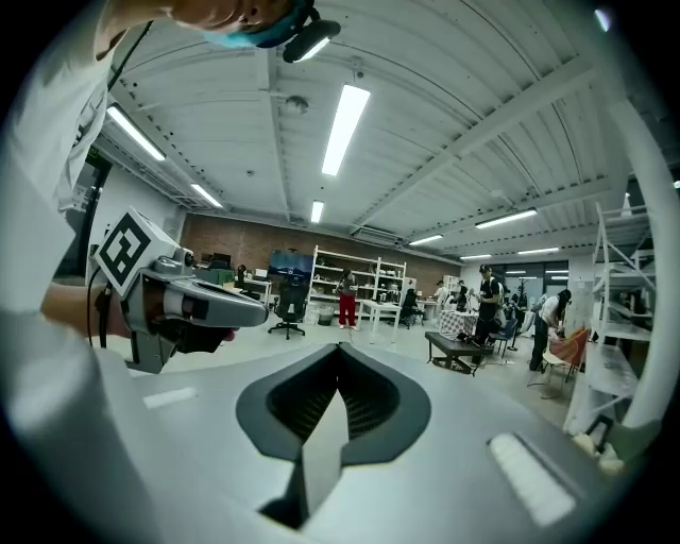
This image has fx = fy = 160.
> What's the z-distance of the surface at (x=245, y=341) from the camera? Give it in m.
About 2.127 meters.
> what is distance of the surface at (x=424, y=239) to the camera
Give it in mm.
About 4193 millimeters.
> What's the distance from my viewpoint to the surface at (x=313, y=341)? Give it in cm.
About 268.5 centimeters.
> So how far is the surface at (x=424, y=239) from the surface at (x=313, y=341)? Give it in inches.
About 150.6 inches.
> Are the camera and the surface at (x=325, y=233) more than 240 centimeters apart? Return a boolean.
True
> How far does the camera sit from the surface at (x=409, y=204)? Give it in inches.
About 124.3 inches.
